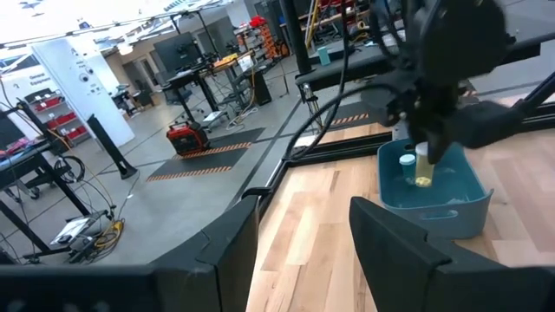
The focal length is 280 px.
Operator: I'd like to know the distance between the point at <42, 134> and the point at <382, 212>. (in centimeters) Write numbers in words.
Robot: Three hundred thirty-four centimetres
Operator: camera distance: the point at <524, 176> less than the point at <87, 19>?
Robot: Yes
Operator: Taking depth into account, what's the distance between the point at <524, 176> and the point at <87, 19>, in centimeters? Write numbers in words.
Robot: Six hundred nine centimetres
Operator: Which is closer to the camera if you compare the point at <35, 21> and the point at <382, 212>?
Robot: The point at <382, 212>
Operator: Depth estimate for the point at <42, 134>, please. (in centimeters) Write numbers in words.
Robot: Two hundred fifty-six centimetres
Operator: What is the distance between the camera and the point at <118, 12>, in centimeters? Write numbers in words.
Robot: Four hundred ninety centimetres
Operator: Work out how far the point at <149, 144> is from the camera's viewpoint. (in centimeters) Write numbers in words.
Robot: Five hundred fifteen centimetres
